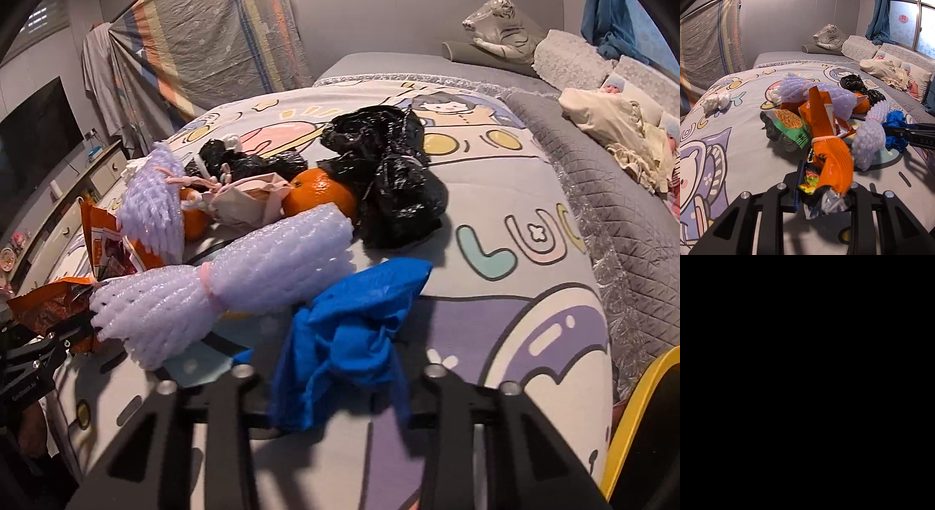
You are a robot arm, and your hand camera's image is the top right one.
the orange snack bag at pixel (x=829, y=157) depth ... 0.09 meters
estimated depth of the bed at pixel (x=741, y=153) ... 0.16 meters
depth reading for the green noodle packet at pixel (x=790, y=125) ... 0.15 meters
